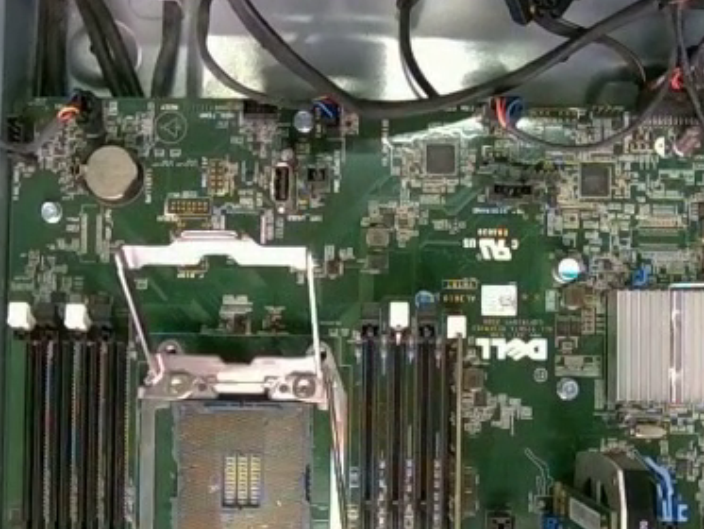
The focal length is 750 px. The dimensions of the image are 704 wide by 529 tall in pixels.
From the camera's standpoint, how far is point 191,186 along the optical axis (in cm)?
28.9

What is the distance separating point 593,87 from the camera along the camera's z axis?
0.295m

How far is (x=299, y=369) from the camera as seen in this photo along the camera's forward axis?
270 mm

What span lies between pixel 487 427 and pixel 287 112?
140 millimetres

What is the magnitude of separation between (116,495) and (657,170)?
9.30 inches

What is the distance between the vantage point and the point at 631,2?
0.929ft

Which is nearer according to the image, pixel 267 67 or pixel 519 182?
pixel 519 182

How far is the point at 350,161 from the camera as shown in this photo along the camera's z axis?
0.946 feet

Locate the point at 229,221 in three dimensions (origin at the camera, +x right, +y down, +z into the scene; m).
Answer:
(-0.046, -0.015, 0.287)

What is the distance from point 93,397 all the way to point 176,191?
83 millimetres

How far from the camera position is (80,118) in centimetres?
28.0

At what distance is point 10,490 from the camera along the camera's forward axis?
0.904 feet

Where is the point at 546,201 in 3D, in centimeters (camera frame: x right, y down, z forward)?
(7.3, -2.3, 28.3)

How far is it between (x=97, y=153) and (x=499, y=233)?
15.2 cm

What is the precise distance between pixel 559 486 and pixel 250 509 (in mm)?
113

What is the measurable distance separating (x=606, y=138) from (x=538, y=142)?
30mm

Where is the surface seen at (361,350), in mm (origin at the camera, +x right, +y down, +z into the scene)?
(4, 32, 275)

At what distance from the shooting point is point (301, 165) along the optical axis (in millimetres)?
289

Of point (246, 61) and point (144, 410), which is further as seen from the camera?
point (246, 61)

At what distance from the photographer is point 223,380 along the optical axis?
27.1cm

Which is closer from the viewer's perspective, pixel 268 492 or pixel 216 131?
pixel 268 492
